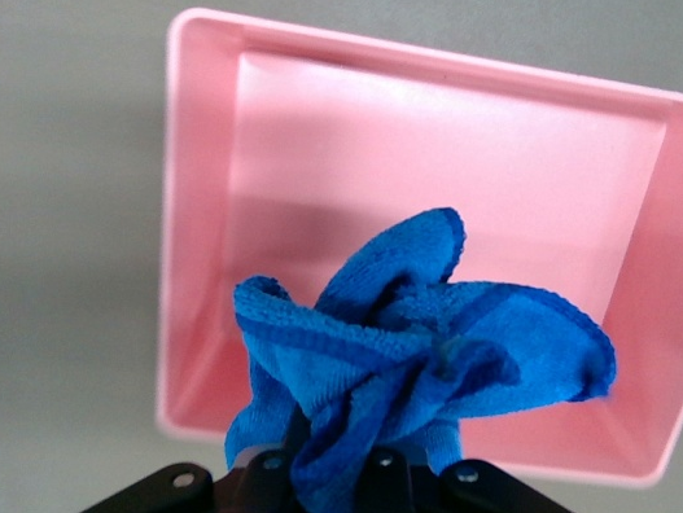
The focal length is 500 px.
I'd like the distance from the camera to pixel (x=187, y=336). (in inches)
about 12.8 inches

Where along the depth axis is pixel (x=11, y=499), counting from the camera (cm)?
about 45.5 centimeters

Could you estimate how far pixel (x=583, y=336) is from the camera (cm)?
about 13.7 centimeters

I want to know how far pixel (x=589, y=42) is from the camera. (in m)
about 0.308 meters

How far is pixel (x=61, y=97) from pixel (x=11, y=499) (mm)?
about 350 millimeters

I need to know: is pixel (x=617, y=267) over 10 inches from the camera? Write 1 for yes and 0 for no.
1

